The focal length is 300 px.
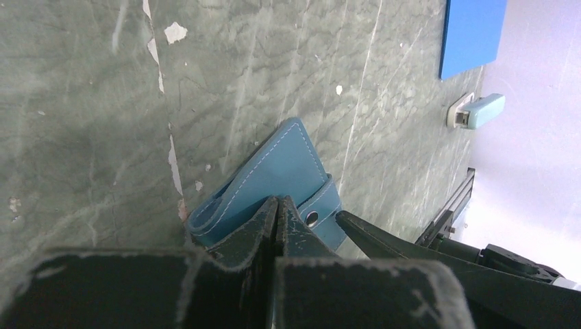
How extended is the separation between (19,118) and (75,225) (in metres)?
0.036

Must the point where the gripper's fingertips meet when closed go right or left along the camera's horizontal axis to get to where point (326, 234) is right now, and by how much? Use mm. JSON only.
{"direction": "right", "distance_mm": 29}

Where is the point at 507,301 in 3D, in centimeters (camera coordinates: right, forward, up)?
(8.2, 11.0, -5.1)

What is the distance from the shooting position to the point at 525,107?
21.71 inches

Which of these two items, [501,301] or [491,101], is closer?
[501,301]

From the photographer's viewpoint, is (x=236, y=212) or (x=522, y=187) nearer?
(x=236, y=212)

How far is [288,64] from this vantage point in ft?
0.500

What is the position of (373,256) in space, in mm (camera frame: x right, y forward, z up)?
(46, 163, -50)

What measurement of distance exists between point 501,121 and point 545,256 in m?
0.291

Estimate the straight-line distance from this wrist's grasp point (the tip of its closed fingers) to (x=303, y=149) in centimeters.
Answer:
3.1

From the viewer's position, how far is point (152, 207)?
113 millimetres

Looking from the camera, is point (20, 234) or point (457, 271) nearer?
point (20, 234)

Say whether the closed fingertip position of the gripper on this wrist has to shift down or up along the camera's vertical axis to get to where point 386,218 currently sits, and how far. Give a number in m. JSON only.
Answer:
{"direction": "down", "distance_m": 0.036}

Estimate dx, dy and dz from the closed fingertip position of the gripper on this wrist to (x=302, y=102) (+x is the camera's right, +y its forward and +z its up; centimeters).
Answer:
(1.3, 1.8, 5.3)

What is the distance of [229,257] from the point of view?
7.4 centimetres

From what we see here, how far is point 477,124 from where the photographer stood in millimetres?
378

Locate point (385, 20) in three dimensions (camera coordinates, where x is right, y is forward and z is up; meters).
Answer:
(0.071, 0.218, 0.108)

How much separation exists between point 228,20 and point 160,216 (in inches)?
3.32

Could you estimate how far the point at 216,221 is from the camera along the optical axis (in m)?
0.128

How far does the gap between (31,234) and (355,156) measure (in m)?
0.191

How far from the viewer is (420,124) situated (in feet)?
1.055

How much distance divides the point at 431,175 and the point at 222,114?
35.5 centimetres

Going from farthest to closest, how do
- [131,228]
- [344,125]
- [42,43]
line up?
[344,125]
[131,228]
[42,43]

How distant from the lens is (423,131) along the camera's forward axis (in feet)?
1.106

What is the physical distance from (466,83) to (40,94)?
50.8 centimetres

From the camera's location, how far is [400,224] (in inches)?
13.43

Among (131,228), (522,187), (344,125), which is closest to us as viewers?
(131,228)
